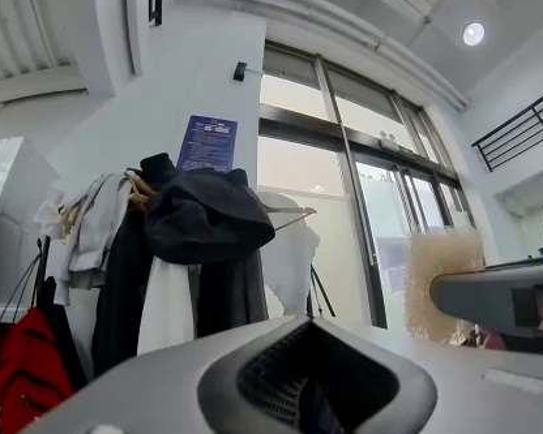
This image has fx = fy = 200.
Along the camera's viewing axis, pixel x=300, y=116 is one hundred eighty-five centimetres out.
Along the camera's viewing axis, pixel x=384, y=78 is two hundred ninety-eight centimetres out.
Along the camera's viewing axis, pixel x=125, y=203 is sixty-two centimetres out.
